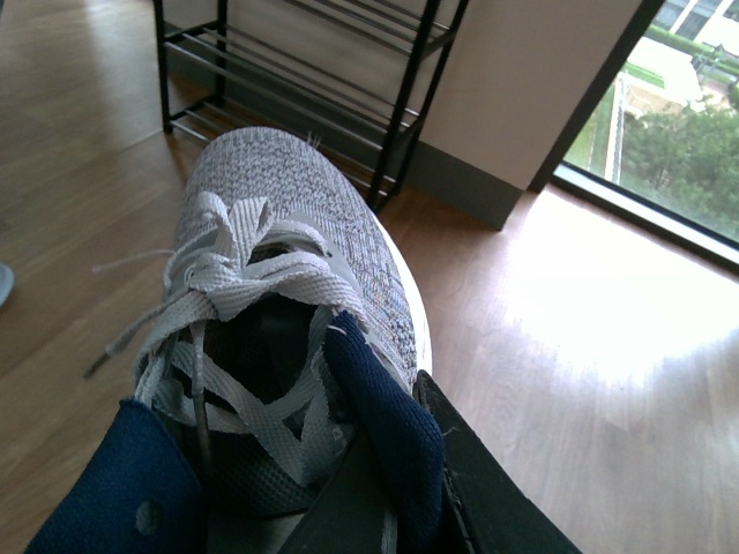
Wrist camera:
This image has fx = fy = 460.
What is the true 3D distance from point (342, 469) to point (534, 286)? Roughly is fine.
38 inches

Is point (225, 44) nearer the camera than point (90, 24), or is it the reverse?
Point (225, 44)

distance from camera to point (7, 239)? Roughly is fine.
28 inches

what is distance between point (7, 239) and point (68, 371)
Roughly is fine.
11 inches

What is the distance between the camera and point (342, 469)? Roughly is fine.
3 inches

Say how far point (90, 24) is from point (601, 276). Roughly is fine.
58 inches

